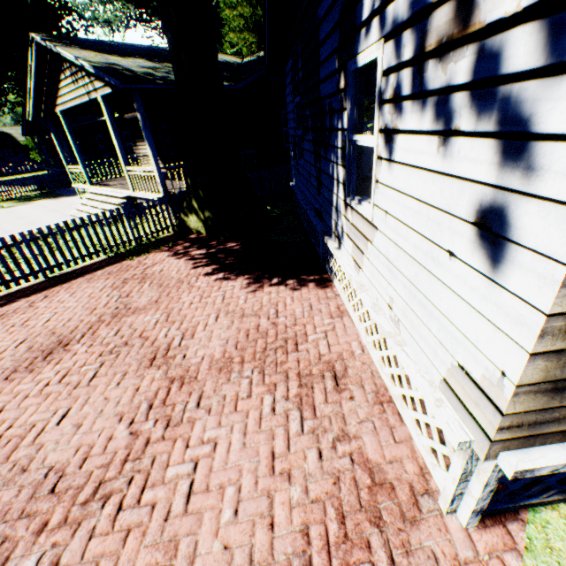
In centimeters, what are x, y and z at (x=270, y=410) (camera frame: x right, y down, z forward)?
(-16, 155, 343)

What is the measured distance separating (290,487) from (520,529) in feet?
6.18

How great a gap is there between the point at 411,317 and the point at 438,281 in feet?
1.88

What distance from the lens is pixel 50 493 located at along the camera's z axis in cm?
284

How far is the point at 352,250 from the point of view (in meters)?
4.10

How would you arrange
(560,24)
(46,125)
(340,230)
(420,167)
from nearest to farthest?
(560,24), (420,167), (340,230), (46,125)

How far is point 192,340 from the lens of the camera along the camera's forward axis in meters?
4.73

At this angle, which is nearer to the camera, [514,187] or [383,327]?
[514,187]

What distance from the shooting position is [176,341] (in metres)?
4.75

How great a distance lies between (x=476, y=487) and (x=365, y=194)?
24.7 ft

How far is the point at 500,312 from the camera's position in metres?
1.53

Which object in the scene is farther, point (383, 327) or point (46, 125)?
point (46, 125)

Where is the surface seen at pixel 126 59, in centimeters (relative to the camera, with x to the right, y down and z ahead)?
(-564, -806, 1022)

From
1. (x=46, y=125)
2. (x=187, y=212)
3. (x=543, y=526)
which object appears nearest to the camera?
(x=543, y=526)

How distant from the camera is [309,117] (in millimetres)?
5918

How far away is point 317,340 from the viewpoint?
4457 millimetres

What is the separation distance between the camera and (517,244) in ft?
4.48

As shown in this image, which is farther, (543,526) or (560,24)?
(543,526)

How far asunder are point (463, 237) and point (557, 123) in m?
0.71

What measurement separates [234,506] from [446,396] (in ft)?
6.91

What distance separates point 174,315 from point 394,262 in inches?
167

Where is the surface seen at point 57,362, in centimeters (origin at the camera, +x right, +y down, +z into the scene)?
(-366, 128, 458)

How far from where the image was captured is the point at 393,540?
2.29 metres
